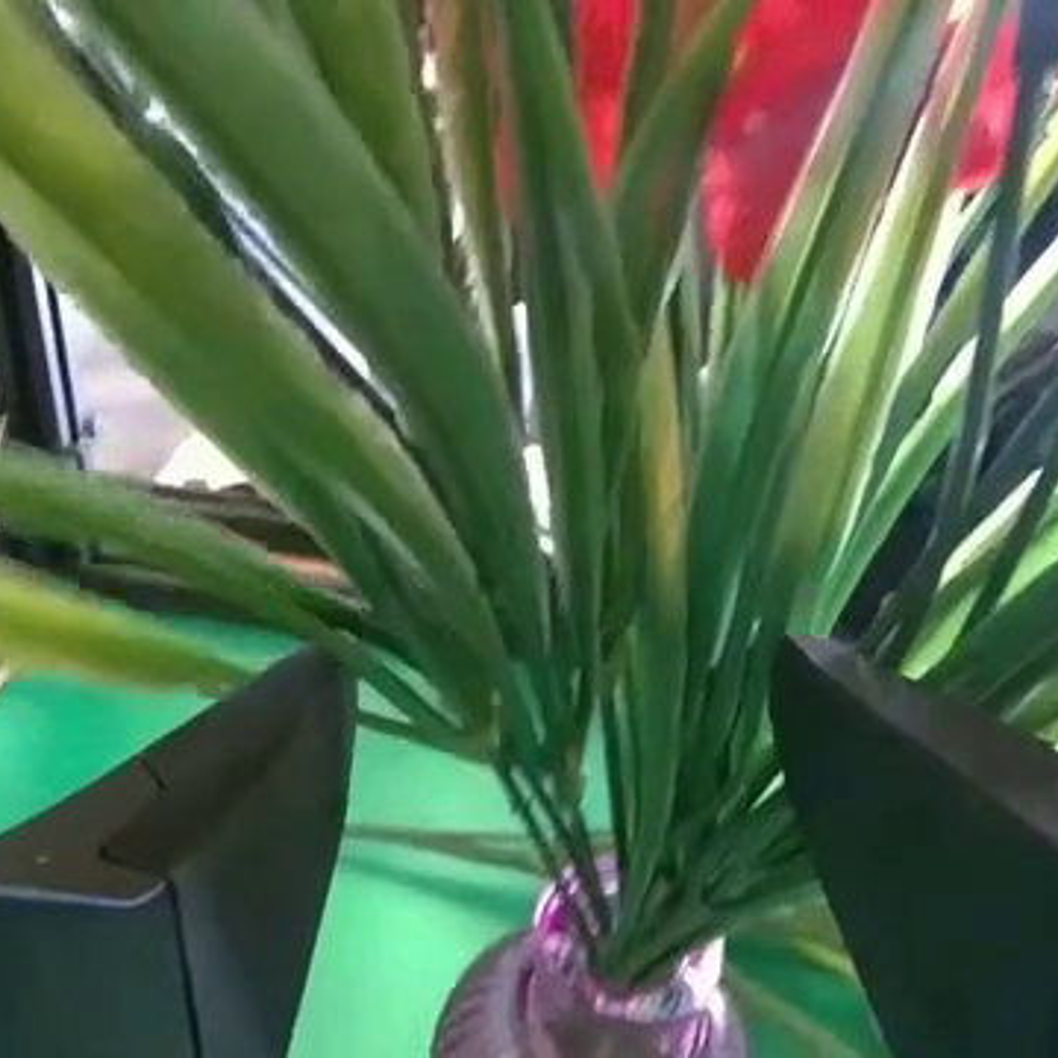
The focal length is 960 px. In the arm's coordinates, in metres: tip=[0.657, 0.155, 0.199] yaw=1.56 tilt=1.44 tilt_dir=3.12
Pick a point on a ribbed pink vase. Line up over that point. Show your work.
Ribbed pink vase: pixel (533, 1009)
Spot straight below the gripper: (589, 680)
Offset right in the picture ≈ 0.002 m
Offset up in the picture ≈ 0.015 m, ignoring height (the point only appears below the landing spot because of the viewpoint)
Picture right, in the arm's axes = (cos(yaw), sin(yaw)) = (cos(1.56), sin(1.56)) = (0.011, 1.000)
Picture up, in the arm's axes = (-sin(yaw), cos(yaw)) = (-1.000, 0.011)
Move = offset right * picture right + offset up * picture up = 0.002 * (0.011, 1.000) + 0.015 * (-1.000, 0.011) = (-0.015, 0.002) m
New position = tip + move = (0.657, 0.155) + (-0.015, 0.002) = (0.642, 0.157) m
Distance to move = sqrt((-0.015)^2 + 0.002^2) = 0.015 m
Lined up before the move (within 0.02 m)? 0.015 < 0.02, so yes
